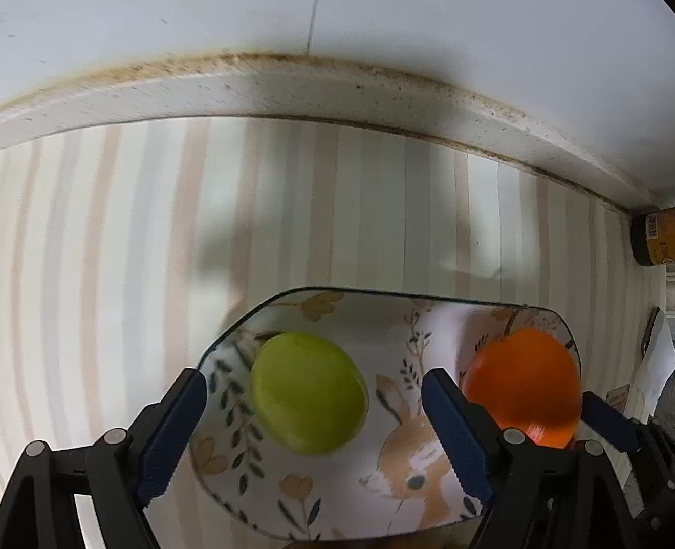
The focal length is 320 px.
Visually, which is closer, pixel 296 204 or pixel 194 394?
pixel 194 394

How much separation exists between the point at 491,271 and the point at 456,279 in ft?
0.100

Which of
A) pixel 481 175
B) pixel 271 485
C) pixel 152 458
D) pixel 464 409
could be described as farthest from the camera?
pixel 481 175

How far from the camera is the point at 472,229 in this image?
19.7cm

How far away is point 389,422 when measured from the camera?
0.173 metres

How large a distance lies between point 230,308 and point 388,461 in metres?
0.136

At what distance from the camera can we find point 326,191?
0.179 m

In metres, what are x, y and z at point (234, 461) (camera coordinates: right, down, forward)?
(-0.056, 0.105, 0.147)

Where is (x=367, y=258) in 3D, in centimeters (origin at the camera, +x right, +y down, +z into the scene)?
(1.7, -0.9, 18.2)

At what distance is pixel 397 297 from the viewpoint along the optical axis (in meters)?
0.155

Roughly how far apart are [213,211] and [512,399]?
18.9 centimetres

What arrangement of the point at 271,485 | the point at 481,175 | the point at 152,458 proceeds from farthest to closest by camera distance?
the point at 481,175
the point at 271,485
the point at 152,458

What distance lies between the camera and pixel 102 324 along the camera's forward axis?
15.0 centimetres

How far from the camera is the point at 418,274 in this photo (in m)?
0.188

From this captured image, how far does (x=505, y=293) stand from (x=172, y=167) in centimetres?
23.5

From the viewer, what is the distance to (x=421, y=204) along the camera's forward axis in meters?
0.190

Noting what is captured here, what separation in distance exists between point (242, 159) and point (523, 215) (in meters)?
0.202

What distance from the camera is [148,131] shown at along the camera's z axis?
15.9 centimetres

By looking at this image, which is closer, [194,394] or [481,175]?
[194,394]

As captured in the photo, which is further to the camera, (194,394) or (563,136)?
(563,136)

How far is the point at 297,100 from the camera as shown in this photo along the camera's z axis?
0.526 ft

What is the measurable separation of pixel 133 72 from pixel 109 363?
17.3cm

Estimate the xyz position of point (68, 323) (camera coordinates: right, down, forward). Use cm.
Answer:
(-17.0, 3.0, 14.4)
